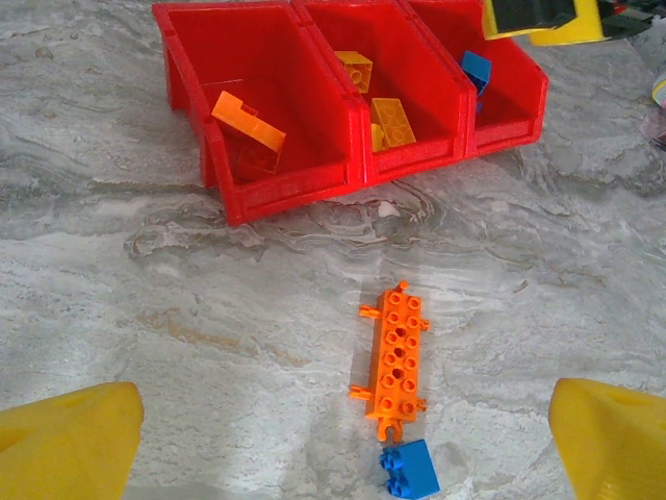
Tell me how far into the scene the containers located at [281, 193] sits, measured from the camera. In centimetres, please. 32.0
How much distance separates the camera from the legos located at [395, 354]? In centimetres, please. 30.9
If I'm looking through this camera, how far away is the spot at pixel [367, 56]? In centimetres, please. 45.4
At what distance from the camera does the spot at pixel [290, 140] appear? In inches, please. 15.2
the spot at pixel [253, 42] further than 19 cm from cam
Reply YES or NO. YES
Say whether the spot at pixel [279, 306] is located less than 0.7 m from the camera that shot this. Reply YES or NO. YES
